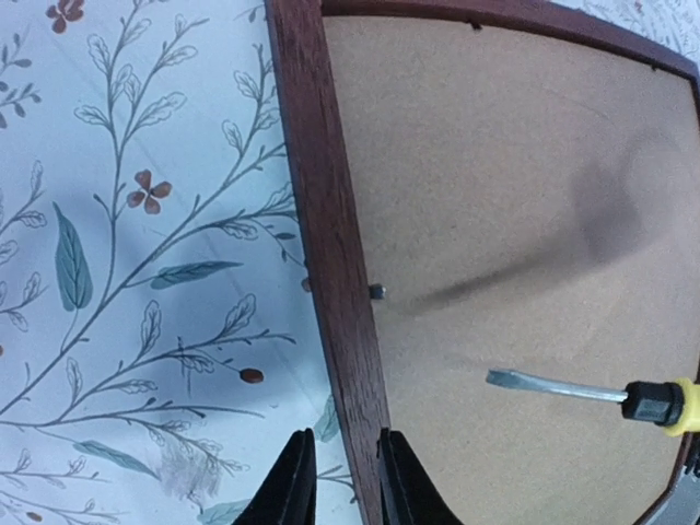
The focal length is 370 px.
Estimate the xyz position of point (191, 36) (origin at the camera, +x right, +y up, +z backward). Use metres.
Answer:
(-0.052, 0.074, -0.102)

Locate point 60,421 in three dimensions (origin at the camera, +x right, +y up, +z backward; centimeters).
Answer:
(-10.4, -6.0, -9.9)

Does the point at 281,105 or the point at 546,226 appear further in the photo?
the point at 546,226

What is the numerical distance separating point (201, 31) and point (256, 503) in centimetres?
13.5

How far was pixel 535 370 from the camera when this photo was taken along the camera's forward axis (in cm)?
14.8

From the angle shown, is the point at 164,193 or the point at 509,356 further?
the point at 509,356

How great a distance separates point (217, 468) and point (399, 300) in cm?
9.2

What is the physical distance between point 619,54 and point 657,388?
7.30 inches

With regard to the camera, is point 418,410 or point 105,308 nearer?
point 105,308

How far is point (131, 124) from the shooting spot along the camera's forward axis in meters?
0.10

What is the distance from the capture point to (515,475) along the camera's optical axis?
15.4 centimetres

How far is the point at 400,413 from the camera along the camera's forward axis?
12.9 centimetres

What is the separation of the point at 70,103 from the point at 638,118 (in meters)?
0.27

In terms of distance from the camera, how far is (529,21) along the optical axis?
4.99 inches

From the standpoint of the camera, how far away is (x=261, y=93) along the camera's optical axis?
0.11 metres

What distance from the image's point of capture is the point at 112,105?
9.7cm

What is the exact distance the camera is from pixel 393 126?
11.7cm

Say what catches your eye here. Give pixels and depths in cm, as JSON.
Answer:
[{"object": "board", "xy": [514, 165], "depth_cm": 13.3}]
